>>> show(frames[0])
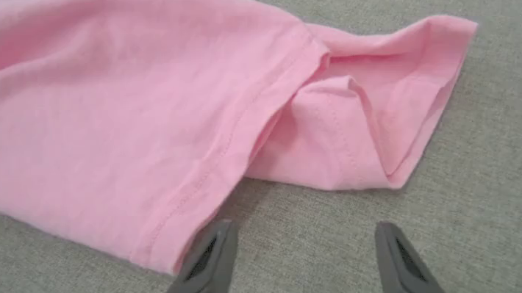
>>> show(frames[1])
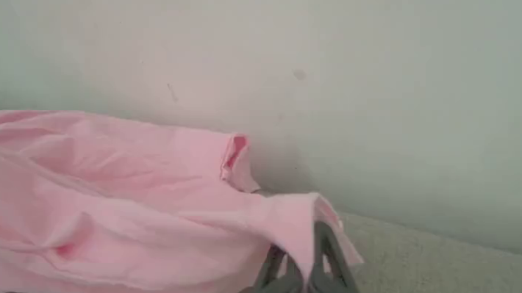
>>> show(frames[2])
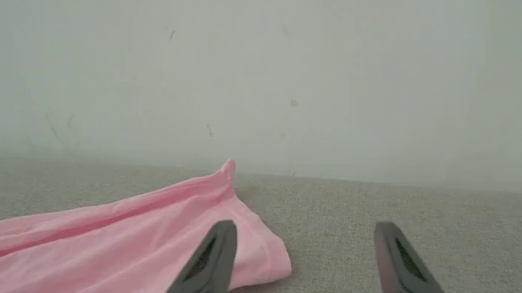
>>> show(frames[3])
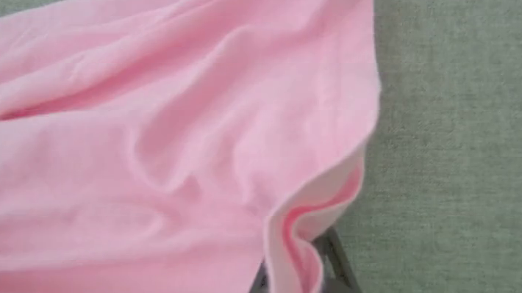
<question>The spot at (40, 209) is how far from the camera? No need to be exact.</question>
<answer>0.14 metres</answer>
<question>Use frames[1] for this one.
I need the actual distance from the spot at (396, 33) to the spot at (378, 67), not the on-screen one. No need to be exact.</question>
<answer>0.03 metres</answer>
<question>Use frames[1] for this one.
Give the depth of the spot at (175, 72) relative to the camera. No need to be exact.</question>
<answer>0.34 metres</answer>
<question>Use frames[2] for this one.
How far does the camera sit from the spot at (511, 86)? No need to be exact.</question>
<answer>0.40 metres</answer>
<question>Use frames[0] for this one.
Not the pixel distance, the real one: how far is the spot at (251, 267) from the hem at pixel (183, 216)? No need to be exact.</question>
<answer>0.03 metres</answer>
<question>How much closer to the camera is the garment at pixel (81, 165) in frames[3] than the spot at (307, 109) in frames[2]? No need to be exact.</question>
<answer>0.36 metres</answer>
